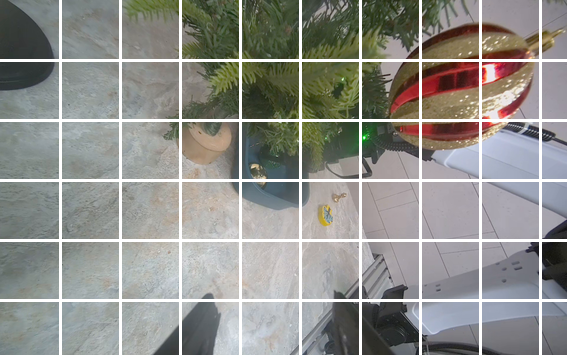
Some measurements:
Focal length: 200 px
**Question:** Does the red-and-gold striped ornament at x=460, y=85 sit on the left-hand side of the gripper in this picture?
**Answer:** nope

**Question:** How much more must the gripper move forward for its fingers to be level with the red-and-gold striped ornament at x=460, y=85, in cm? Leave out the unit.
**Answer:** 7.5

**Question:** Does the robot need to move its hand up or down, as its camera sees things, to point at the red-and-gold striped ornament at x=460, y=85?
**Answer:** up

